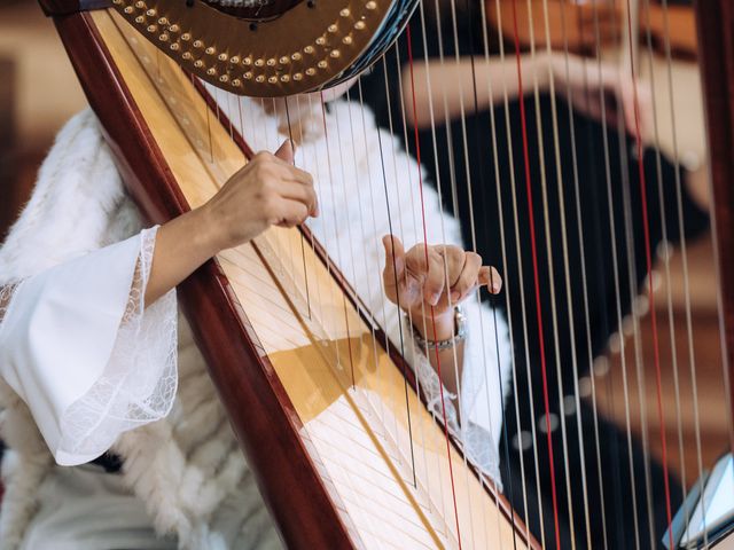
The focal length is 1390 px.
### Does the beaded bracelet measure less than 0.15 m from side to side? (yes/no)
Yes

